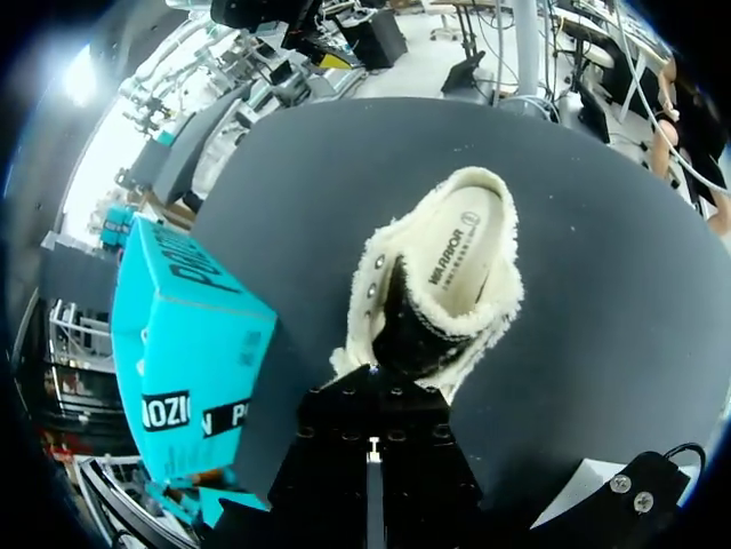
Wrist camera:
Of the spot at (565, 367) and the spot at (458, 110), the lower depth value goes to the spot at (565, 367).
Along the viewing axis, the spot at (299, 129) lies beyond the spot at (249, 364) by 4 inches.
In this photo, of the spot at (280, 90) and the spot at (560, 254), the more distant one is the spot at (280, 90).
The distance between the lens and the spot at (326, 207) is 11 inches.
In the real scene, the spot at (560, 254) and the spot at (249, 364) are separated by 14 inches, point to point.
